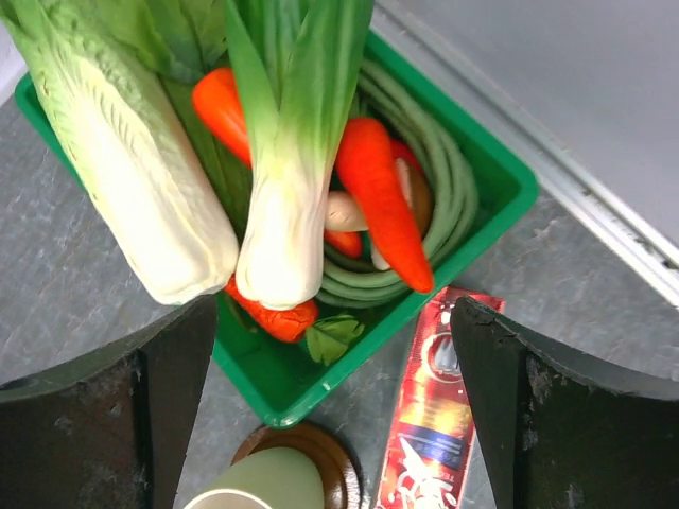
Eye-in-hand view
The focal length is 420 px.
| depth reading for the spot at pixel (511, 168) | 10.6 inches |
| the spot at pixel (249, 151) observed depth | 10.8 inches |
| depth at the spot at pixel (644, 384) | 2.8 inches |
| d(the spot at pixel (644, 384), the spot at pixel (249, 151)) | 9.9 inches |
